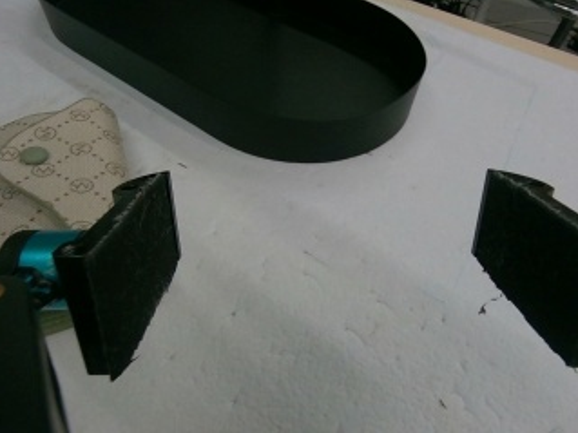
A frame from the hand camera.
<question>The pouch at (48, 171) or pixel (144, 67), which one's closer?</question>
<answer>the pouch at (48, 171)</answer>
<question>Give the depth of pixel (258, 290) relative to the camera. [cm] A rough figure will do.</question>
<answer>17 cm</answer>
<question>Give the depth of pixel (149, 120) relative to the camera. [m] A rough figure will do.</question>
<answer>0.23 m</answer>
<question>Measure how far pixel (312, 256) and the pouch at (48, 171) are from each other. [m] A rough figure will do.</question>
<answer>0.12 m</answer>
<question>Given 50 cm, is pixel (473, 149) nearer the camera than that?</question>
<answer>yes</answer>
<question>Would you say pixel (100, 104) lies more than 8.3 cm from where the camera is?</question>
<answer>yes</answer>
